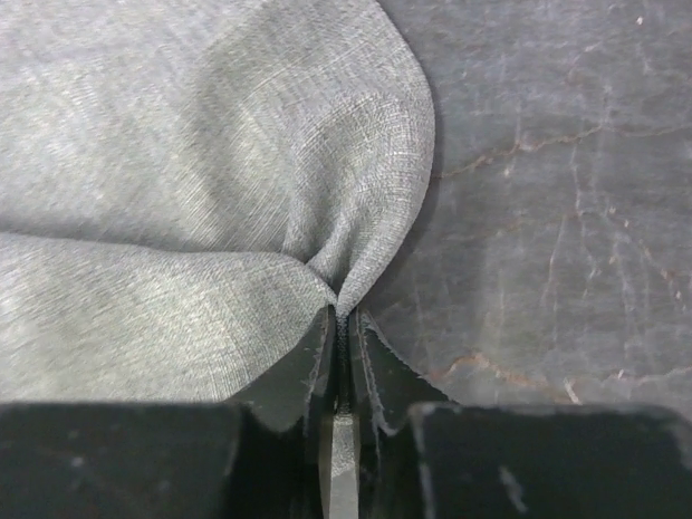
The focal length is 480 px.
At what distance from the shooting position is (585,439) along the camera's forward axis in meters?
0.03

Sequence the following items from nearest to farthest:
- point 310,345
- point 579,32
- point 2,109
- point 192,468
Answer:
1. point 192,468
2. point 310,345
3. point 579,32
4. point 2,109

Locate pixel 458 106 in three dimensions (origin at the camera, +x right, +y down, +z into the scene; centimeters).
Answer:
(3.4, -4.7, 14.7)

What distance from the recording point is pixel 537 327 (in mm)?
151

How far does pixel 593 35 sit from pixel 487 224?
6.2 centimetres

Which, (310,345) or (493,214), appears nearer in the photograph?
(310,345)

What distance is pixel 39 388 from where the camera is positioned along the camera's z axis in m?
0.17

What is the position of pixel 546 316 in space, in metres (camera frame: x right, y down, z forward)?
(0.063, 0.018, 0.150)

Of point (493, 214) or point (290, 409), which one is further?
point (493, 214)

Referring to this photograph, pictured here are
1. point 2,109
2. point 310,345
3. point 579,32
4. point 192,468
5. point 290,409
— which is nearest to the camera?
point 192,468

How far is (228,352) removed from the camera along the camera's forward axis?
156 mm

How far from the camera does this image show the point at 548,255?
148 mm

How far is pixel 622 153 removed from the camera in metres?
0.14

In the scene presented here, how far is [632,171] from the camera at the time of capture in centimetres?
14.2

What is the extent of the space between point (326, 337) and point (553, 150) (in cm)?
9.0

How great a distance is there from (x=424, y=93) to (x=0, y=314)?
0.16 meters

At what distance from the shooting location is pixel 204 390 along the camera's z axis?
160mm

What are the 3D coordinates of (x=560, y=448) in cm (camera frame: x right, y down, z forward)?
(1.5, 1.3, 3.2)

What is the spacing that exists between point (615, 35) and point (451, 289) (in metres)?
0.09

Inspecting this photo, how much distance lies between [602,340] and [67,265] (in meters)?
0.17

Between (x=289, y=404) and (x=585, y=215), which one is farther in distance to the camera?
(x=585, y=215)

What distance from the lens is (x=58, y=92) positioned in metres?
0.16

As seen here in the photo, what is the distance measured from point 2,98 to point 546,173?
0.595 feet
